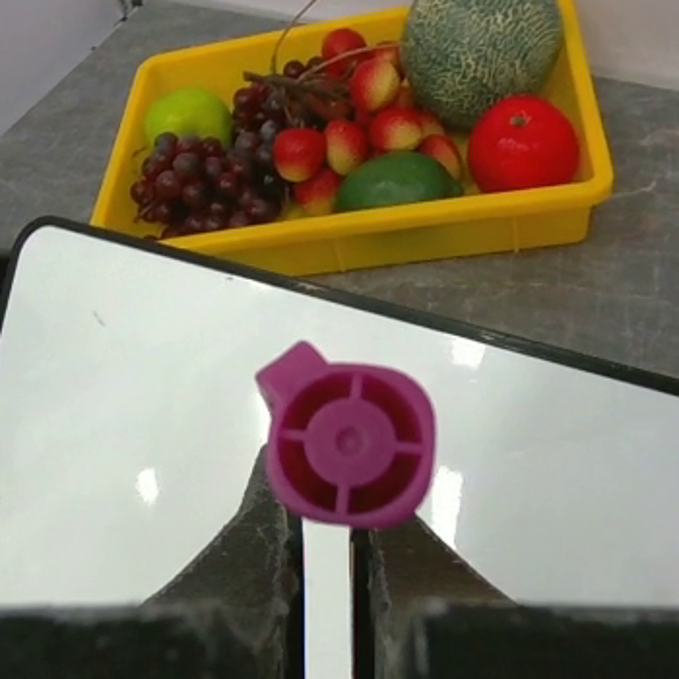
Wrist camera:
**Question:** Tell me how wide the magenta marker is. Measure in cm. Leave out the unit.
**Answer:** 1.8

